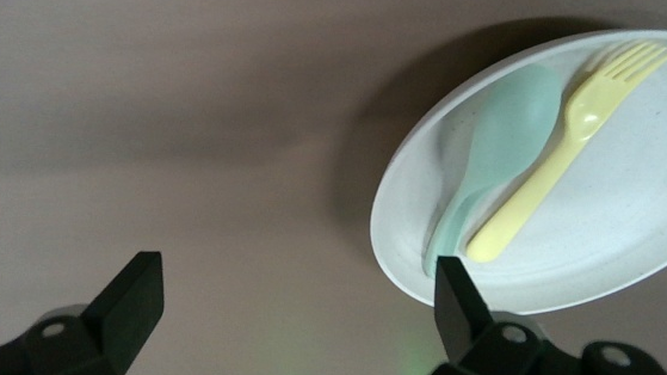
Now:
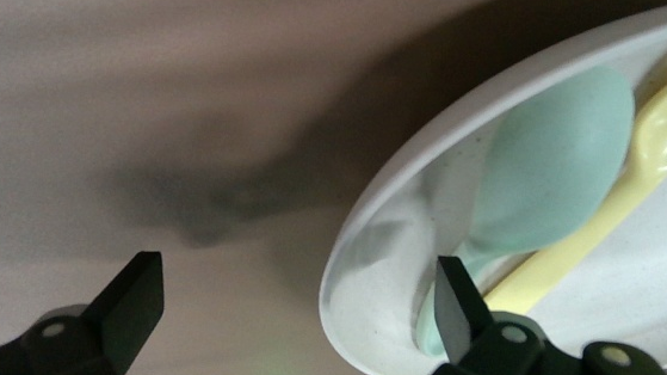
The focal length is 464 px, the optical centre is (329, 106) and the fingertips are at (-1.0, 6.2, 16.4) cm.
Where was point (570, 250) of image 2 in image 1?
[531, 195]
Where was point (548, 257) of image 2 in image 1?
[517, 198]
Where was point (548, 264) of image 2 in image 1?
[517, 205]
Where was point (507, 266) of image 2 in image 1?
[490, 211]
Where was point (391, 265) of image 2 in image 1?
[412, 206]
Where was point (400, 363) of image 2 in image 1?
[414, 283]
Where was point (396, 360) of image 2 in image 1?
[412, 280]
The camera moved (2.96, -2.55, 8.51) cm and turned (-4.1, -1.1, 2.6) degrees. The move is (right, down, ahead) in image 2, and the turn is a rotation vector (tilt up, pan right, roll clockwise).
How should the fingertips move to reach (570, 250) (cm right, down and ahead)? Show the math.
In image 1: (531, 195)
Lens distortion: small
With the camera's turn undone = (531, 195) rotated by (4.1, 1.1, -2.6) degrees = (543, 152)
Shift in y = 152 − 250 = -98 px
Pixels from centre = 152 − 106 = 46 px
Depth = (focal length × move down − pixels from centre × move ahead) / shift = (464 × (-2.55) − 46 × 8.51) / (-98) = (-1183.2 − 391.46) / (-98) = -1574.66 / (-98) = 16.1 cm
Right of the camera = (x − centre x) × depth / focal length = (570 − 329) × 16.1 / 464 = 8.4 cm
Down from the camera = (y − centre y) × depth / focal length = (250 − 106) × 16.1 / 464 = 5.0 cm
From the fingertips = (right, down, depth) − fingertips = (8.4, 5.0, 16.1) − (-1.0, 6.2, 16.4) = (9.4, -1.2, -0.3) cm
If I closed now, would that point be between the fingertips? no
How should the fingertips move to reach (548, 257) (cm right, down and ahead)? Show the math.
In image 1: (517, 198)
Lens distortion: small
With the camera's turn undone = (517, 198) rotated by (4.1, 1.1, -2.6) degrees = (529, 156)
Shift in y = 156 − 257 = -101 px
Pixels from centre = 156 − 106 = 50 px
Depth = (focal length × move down − pixels from centre × move ahead) / shift = (464 × (-2.55) − 50 × 8.51) / (-101) = (-1183.2 − 425.5) / (-101) = -1608.7 / (-101) = 15.9 cm
Right of the camera = (x − centre x) × depth / focal length = (548 − 329) × 15.9 / 464 = 7.5 cm
Down from the camera = (y − centre y) × depth / focal length = (257 − 106) × 15.9 / 464 = 5.2 cm
From the fingertips = (right, down, depth) − fingertips = (7.5, 5.2, 15.9) − (-1.0, 6.2, 16.4) = (8.5, -1.0, -0.5) cm
If I closed now, would that point be between the fingertips? no
